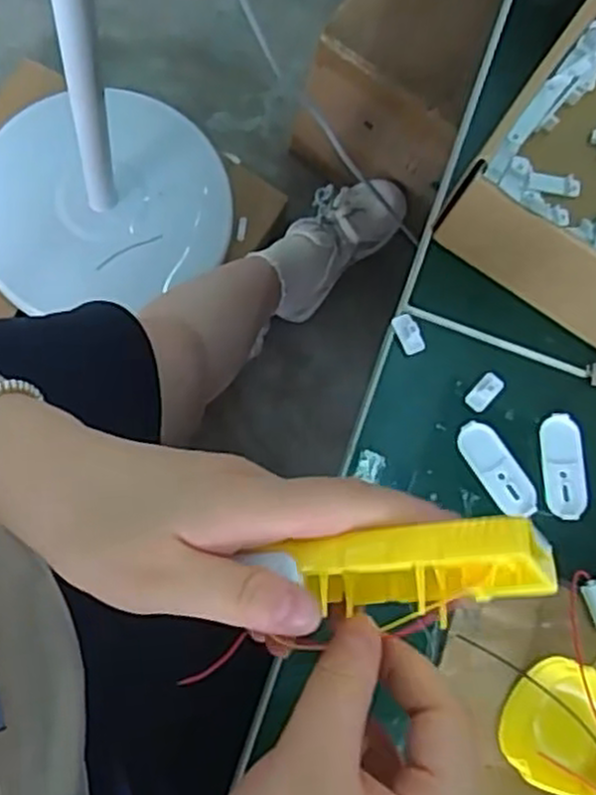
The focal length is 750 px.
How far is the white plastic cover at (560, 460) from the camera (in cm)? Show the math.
Endpoints: (557, 413), (569, 521)
True size ≈ 5.2 cm
Apparent size = √((569 - 557)² + (521 - 413)²) = 109 px
Distance from the camera = focal length · true size / apparent size = 750 · 5.2 / 109 = 35.8 cm
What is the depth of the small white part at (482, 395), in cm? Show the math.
Endpoints: (498, 376), (470, 408)
True size ≈ 2.1 cm
Apparent size = √((498 - 470)² + (408 - 376)²) = 43 px
Distance from the camera = focal length · true size / apparent size = 750 · 2.1 / 43 = 36.6 cm
